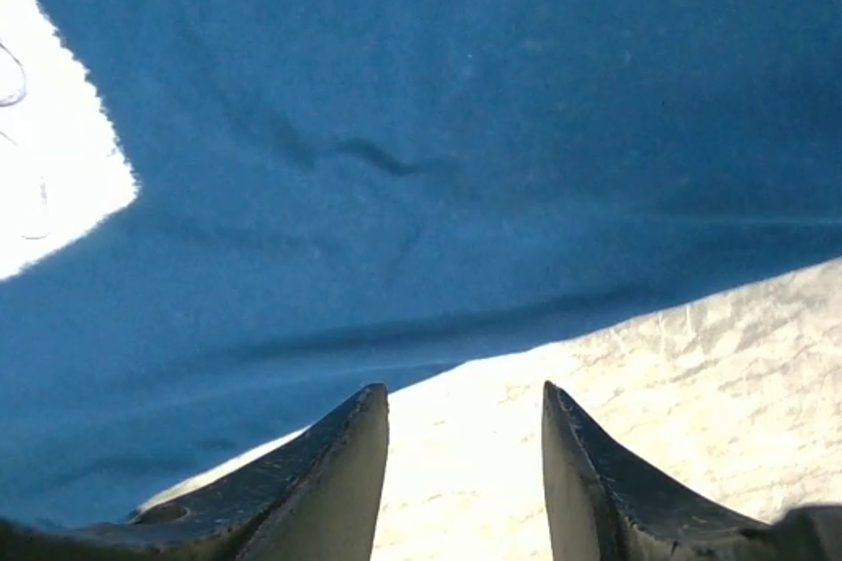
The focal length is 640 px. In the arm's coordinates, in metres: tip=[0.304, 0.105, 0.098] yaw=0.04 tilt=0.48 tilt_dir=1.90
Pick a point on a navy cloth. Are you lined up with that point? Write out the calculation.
Navy cloth: pixel (419, 157)
Going straight down, the gripper lands at: (507, 281)
Gap right in the image ≈ -0.030 m
Gap up in the image ≈ 0.042 m
Image right, in the arm's axes = (cos(yaw), sin(yaw)) = (cos(0.04), sin(0.04)) = (0.999, 0.040)
Image up, in the arm's axes = (-sin(yaw), cos(yaw)) = (-0.040, 0.999)
Move = gap right * image right + gap up * image up = -0.030 * (0.999, 0.040) + 0.042 * (-0.040, 0.999) = (-0.032, 0.041) m
New position = tip + move = (0.304, 0.105) + (-0.032, 0.041) = (0.272, 0.146) m
Distance to move = sqrt((-0.032)^2 + 0.041^2) = 0.052 m
Lined up (within 0.02 m)? 0.052 >= 0.02, so no
